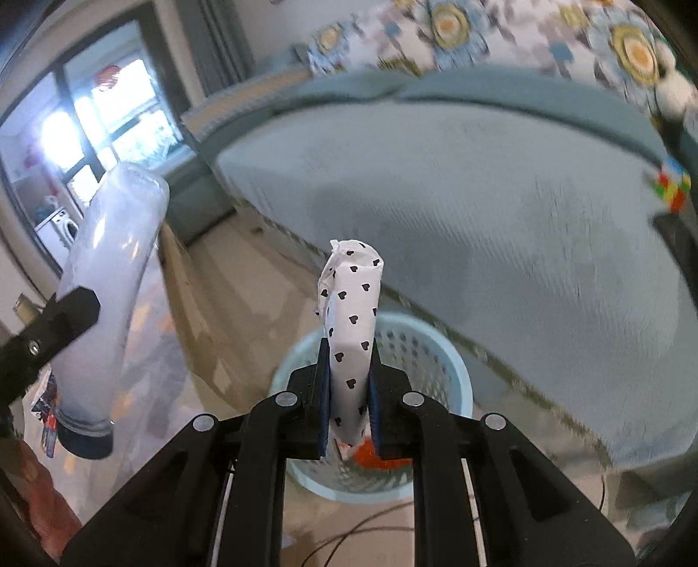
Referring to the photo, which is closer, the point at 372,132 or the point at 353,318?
the point at 353,318

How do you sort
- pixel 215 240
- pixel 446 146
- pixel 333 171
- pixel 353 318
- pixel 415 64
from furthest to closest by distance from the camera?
1. pixel 215 240
2. pixel 415 64
3. pixel 333 171
4. pixel 446 146
5. pixel 353 318

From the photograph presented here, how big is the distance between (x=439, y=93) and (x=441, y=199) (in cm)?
41.2

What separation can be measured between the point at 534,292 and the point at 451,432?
234mm

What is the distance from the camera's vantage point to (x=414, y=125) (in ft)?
1.409

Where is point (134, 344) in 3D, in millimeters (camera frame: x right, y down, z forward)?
(-298, 84, 277)

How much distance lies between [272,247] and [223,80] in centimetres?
183.2

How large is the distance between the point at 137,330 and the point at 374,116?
2.056ft

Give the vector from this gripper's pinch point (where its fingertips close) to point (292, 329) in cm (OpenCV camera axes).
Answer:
(-16.1, 9.4, 61.8)

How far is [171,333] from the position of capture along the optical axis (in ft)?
0.896

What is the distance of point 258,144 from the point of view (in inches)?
27.75

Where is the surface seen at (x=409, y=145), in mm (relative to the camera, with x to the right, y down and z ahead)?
(98, -223, 385)

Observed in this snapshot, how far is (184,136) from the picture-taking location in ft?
3.612

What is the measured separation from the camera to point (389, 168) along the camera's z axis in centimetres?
36.3

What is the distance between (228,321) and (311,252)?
1.297ft

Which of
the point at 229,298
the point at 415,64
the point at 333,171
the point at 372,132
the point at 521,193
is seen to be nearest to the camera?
the point at 521,193

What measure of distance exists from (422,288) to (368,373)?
30.9cm

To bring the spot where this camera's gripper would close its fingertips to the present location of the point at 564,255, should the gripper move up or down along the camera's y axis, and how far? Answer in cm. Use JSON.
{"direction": "up", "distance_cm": 6.4}

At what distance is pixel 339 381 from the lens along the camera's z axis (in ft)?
0.318

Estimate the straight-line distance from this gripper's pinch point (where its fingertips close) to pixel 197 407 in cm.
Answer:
17.4

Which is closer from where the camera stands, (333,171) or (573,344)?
(573,344)

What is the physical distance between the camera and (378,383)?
0.285ft

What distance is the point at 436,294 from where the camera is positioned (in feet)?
1.208

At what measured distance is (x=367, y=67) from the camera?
0.737 metres

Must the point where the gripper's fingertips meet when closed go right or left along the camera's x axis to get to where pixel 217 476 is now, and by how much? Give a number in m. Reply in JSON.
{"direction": "left", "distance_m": 0.035}

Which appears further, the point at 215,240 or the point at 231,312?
the point at 215,240

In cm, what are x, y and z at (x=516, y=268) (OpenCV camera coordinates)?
(16.7, -1.5, 23.2)
